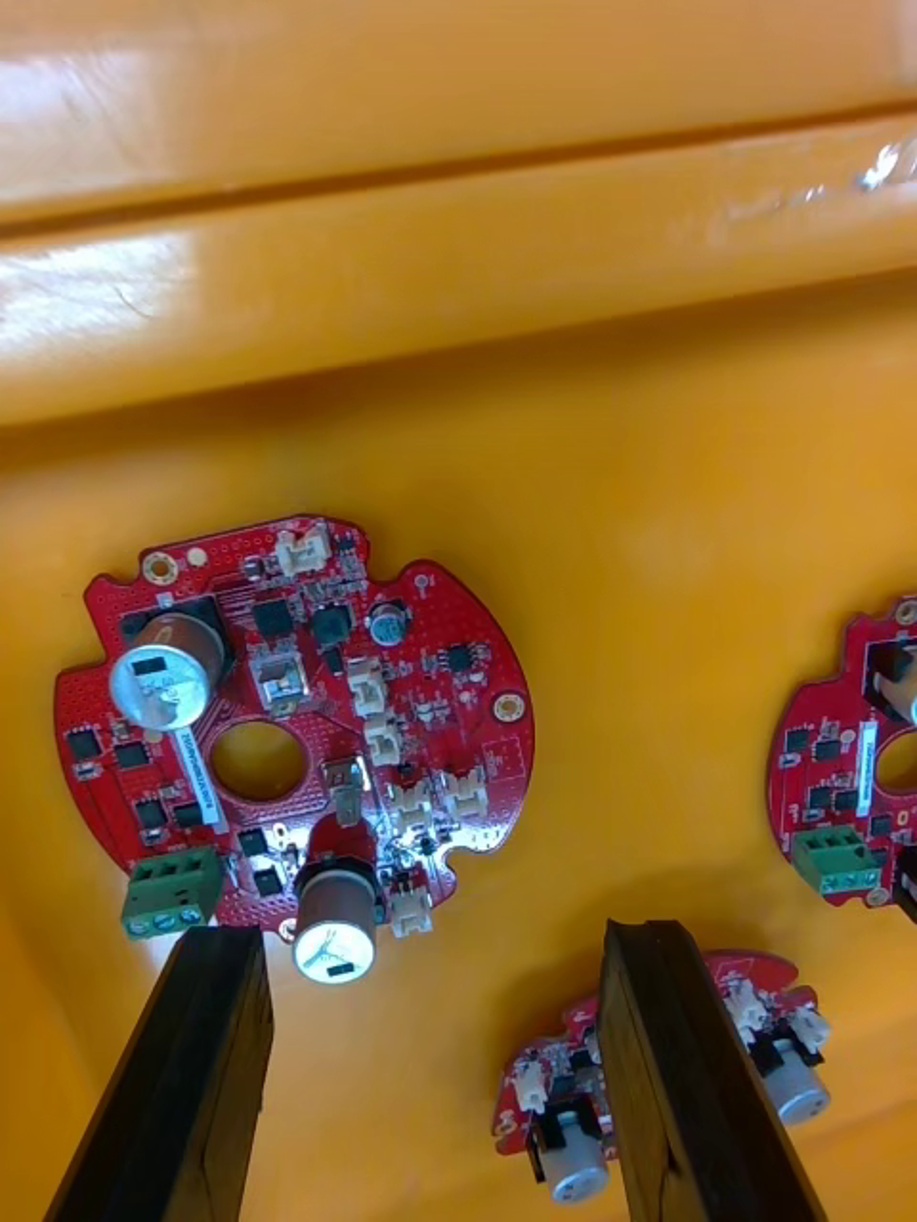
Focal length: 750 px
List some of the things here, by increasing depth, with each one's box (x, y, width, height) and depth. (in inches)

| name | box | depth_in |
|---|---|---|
| red circuit board | [55, 516, 478, 420] | 5.3 |
| red circuit board | [768, 596, 149, 311] | 7.2 |
| red circuit board | [491, 951, 327, 210] | 7.6 |

